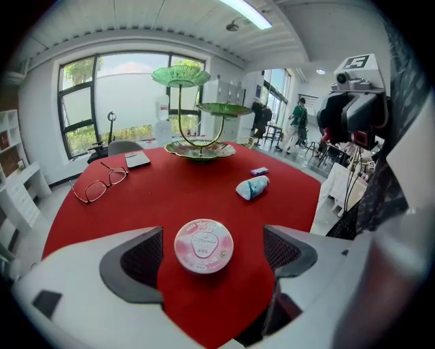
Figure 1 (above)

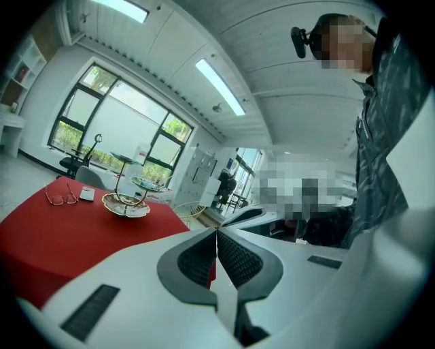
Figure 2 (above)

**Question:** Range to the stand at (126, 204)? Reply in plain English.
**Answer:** The camera is 16.7in from the stand at (126, 204).

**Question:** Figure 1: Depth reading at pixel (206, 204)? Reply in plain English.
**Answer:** It's 7.7in away.

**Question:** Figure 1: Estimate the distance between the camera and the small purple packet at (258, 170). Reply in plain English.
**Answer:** It's roughly 12.5in from the lens.

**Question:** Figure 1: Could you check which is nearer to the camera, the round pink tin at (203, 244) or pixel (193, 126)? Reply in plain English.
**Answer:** The round pink tin at (203, 244), by the look of it.

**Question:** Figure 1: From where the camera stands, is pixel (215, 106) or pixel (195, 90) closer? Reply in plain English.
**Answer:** That would be pixel (215, 106).

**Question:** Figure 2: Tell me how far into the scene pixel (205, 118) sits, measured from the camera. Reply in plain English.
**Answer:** Around 121.2in.

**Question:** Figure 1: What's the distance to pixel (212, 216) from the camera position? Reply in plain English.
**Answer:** About 6.8in from the camera.

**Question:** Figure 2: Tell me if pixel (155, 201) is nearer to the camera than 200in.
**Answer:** Yes.

